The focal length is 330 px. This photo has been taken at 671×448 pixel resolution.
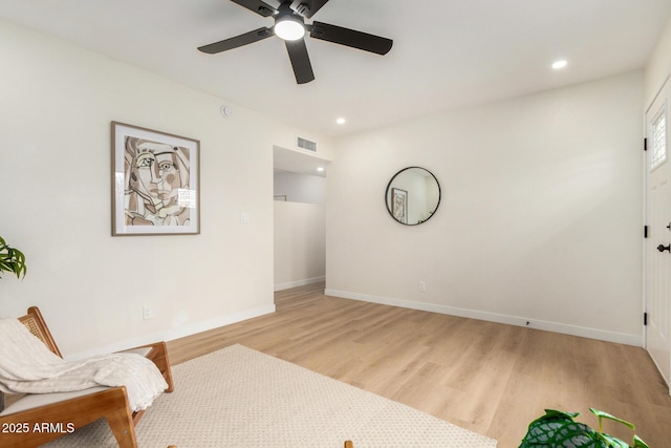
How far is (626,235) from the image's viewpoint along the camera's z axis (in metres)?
3.04

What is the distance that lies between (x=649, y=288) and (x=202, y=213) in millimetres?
4251

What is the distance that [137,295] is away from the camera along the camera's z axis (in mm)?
2990

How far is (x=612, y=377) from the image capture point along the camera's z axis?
238 centimetres

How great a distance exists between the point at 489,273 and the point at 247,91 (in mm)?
3391

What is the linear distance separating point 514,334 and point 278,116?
3.71 meters

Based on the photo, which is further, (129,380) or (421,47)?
(421,47)

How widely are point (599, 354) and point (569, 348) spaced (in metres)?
0.21

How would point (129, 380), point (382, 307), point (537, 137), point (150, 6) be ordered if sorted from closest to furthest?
point (129, 380) < point (150, 6) < point (537, 137) < point (382, 307)

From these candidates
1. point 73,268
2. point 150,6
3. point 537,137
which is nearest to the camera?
point 150,6

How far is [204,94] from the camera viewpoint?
3.52 metres

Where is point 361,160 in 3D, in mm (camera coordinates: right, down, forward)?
(389, -968, 4922)

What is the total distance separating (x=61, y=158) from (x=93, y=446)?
82.2 inches

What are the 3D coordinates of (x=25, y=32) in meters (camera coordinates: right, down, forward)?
(-2.29, -1.42, 2.40)

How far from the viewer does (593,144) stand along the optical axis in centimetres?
319

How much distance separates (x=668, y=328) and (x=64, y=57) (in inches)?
192

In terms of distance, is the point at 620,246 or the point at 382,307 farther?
the point at 382,307

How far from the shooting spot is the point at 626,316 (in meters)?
3.05

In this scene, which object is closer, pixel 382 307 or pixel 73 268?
pixel 73 268

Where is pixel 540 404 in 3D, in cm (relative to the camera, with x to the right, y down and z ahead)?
(128, 113, 204)

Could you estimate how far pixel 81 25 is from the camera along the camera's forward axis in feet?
7.78

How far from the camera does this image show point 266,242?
13.7 feet

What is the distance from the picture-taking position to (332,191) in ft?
17.1
